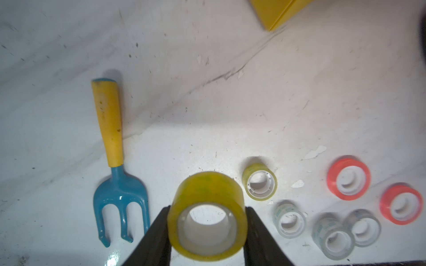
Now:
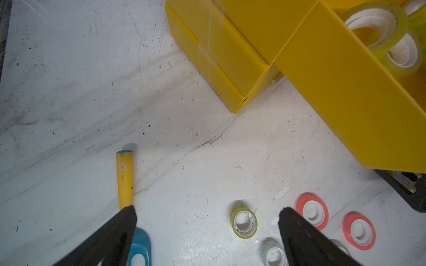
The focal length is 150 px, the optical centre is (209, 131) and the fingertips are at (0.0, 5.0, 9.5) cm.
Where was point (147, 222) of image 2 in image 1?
[142, 170]
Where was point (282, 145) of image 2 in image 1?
[331, 90]
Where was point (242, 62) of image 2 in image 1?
out of view
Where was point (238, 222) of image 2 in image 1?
[252, 181]
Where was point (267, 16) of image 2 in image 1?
out of view
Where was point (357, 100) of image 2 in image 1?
out of view
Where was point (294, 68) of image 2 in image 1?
out of view
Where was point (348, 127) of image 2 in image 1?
out of view
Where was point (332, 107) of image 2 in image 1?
out of view
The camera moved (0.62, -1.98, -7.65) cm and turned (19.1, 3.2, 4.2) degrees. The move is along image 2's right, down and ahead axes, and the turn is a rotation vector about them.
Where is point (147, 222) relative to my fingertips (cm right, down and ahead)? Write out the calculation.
In image 1: (142, 170)
Lens distortion: small
Corrected for the turn = (142, 170) rotated by (-19.1, -3.2, -4.2) degrees = (125, 240)
Parallax in x = 125 - 147 = -22 px
Pixels from centre = 125 - 209 = -84 px
Depth = (focal length * move right - pixels from centre * move ahead) / parallax = (150 * 0.62 - (-84) * (-7.65)) / (-22) = (93 - 642.6) / (-22) = -549.6 / (-22) = 25.0 cm
Right of the camera ~ -10.4 cm
Down from the camera ~ 14.3 cm
Offset = (right, down, depth) - fingertips = (-10.4, 14.3, 25.0) - (0.0, 5.0, 9.5) = (-10.4, 9.3, 15.5) cm
Between the fingers? no
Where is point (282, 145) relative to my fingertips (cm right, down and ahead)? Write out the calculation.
In image 1: (331, 90)
Lens distortion: small
Corrected for the turn = (331, 90) rotated by (-19.1, -3.2, -4.2) degrees = (312, 134)
Parallax in x = 312 - 282 = 30 px
Pixels from centre = 312 - 209 = 103 px
Depth = (focal length * move right - pixels from centre * move ahead) / parallax = (150 * 0.62 - 103 * (-7.65)) / 30 = (93 - (-787.95)) / 30 = 880.95 / 30 = 29.4 cm
Right of the camera = (x - centre x) * depth / focal length = (282 - 209) * 29.4 / 150 = 14.3 cm
Down from the camera = (y - centre y) * depth / focal length = (145 - 131) * 29.4 / 150 = 2.7 cm
Offset = (right, down, depth) - fingertips = (14.3, 2.7, 29.4) - (0.0, 5.0, 9.5) = (14.3, -2.3, 19.9) cm
Between the fingers? no
